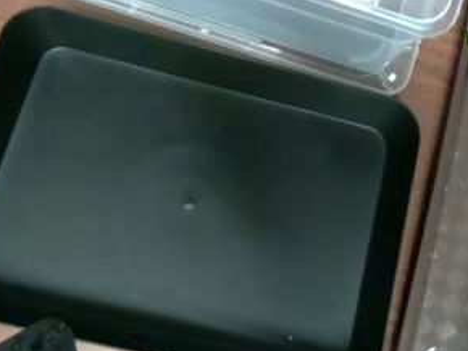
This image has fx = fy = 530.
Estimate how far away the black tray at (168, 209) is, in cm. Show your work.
Physical size ≈ 19.4 cm
Edge pixels: (136, 349), (201, 50)
Size in the image = √((201 − 136)² + (349 − 50)²) = 306 px
Distance = focal length × physical size / size in the image = 530 × 19.4 / 306 = 33.6 cm
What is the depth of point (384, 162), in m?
0.370
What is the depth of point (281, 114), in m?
0.368
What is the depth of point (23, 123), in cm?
34.2
